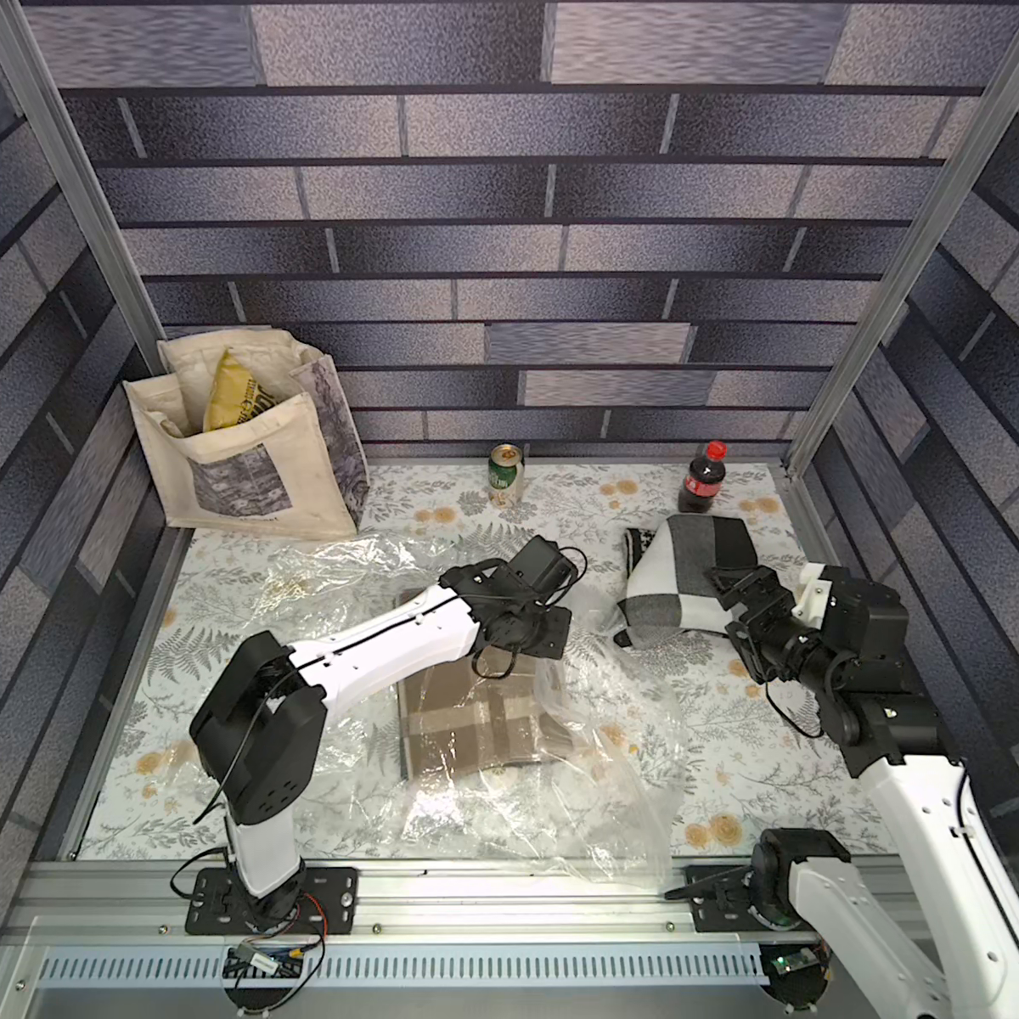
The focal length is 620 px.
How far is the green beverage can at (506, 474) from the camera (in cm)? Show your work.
Physical size: about 12.0 cm
Opposite edges: (506, 441), (506, 507)
Size in the image = 507 - 441 = 66 px
Distance from the camera = focal length * physical size / size in the image = 620 * 12.0 / 66 = 112.7 cm
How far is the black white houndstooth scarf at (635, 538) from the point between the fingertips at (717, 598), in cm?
28.7
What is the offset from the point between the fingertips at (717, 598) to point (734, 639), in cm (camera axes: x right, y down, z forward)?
2.1, 5.2, -0.3
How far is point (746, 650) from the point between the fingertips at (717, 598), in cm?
9.0
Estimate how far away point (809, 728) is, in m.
0.894
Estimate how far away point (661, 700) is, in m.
0.919
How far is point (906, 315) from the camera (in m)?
0.967
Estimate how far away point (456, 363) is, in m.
1.108
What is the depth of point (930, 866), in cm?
46.2
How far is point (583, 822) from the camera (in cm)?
81.5
